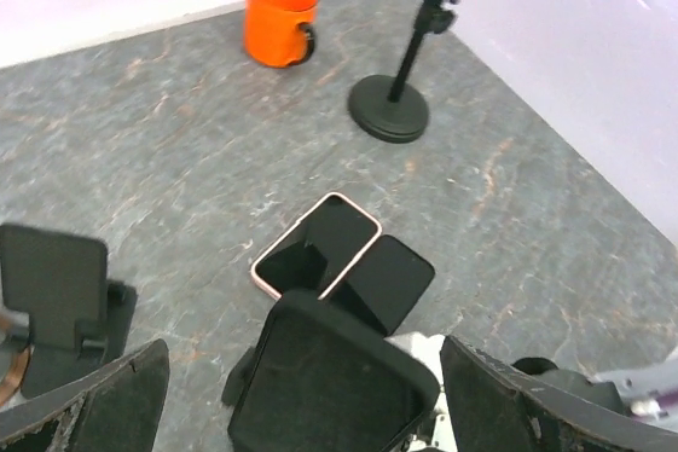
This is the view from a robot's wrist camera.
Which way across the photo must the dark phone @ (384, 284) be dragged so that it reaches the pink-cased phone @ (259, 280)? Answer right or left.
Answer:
left
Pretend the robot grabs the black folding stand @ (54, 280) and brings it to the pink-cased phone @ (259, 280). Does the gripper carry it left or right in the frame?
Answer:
right
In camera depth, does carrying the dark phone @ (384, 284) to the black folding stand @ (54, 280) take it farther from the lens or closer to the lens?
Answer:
closer
